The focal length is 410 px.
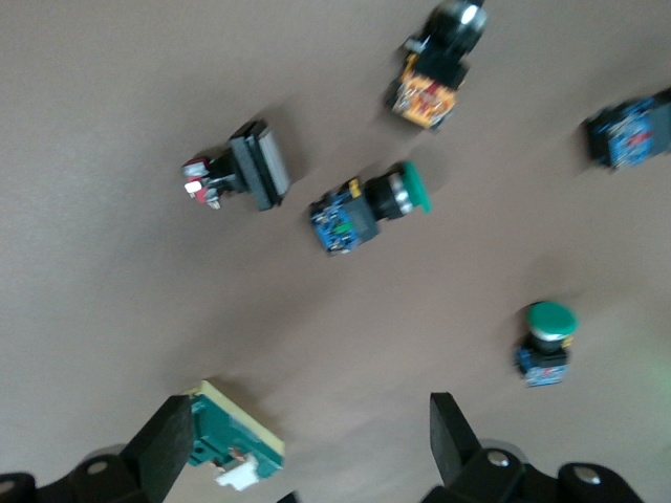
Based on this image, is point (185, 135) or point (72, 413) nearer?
point (185, 135)

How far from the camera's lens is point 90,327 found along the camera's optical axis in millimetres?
329

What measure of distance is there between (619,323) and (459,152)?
245 mm

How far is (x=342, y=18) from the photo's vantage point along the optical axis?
23.6 cm

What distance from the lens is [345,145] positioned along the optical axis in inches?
10.78

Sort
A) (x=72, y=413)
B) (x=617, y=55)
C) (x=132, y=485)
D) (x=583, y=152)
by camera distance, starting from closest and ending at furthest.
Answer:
(x=132, y=485)
(x=617, y=55)
(x=583, y=152)
(x=72, y=413)

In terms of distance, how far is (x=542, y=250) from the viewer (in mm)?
330

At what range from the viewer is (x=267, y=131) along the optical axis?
0.828 feet

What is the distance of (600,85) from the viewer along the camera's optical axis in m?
0.267

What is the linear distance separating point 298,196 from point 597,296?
28.0cm

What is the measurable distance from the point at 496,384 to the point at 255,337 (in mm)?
244

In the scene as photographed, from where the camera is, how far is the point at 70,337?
0.333 m

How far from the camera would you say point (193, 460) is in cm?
35.0

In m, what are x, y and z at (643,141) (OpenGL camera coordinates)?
(0.198, 0.072, -0.260)

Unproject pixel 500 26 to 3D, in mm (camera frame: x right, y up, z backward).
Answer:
(99, 138, -245)

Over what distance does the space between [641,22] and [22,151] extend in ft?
1.310

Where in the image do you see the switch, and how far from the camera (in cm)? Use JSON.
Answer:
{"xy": [234, 450], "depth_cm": 36.4}

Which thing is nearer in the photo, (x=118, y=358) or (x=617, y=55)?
(x=617, y=55)
